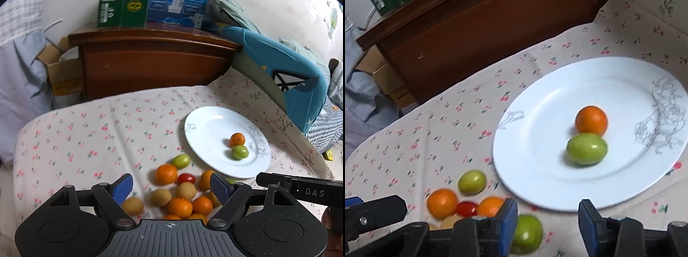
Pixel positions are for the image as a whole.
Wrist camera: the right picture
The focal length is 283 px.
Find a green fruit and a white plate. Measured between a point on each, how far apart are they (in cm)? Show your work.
Green fruit: at (586, 148), depth ~ 24.0 cm
White plate: at (549, 171), depth ~ 26.2 cm
Difference across the image ~ 3.8 cm
Depth difference = 26.2 - 24.0 = 2.2 cm
Total distance = sqrt(difference across the image**2 + depth difference**2) = sqrt(3.8**2 + 2.2**2) = 4.4 cm
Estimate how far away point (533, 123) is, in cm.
31.6
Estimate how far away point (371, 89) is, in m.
0.614
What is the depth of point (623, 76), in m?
0.312
